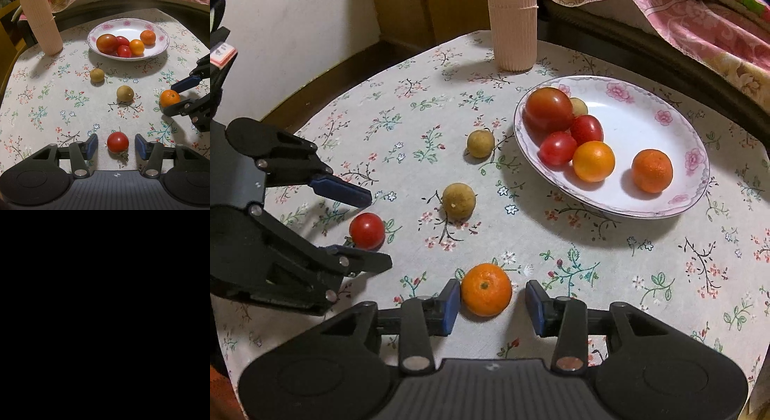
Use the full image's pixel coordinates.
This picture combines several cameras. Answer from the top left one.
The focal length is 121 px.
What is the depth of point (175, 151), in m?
0.083
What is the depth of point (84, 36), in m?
0.295
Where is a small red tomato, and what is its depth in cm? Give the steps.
Location: (117, 142)
Opposite edges: (107, 145), (128, 138)
Span in pixels = sqrt((128 - 107)^2 + (145 - 138)^2) = 22 px
Actual span ≈ 2.8 cm
Depth = focal length * actual span / span in pixels = 121 * 2.8 / 22 = 15.4 cm
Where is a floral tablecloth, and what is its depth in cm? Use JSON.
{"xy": [36, 96], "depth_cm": 20.7}
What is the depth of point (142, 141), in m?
0.124
